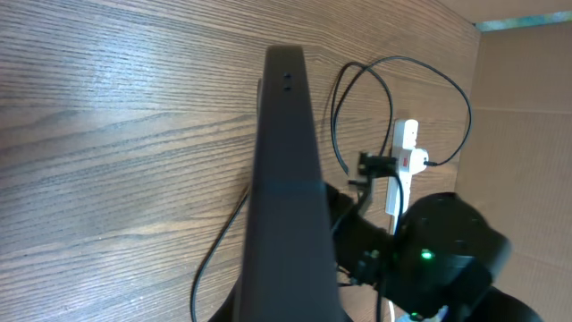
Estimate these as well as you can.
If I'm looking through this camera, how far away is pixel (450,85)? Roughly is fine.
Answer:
~0.75 m
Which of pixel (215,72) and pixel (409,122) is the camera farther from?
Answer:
Pixel (409,122)
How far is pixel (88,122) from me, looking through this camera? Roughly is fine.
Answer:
~0.26 m
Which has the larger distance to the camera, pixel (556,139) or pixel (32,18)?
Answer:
Pixel (556,139)
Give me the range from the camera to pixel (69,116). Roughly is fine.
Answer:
~0.25 m
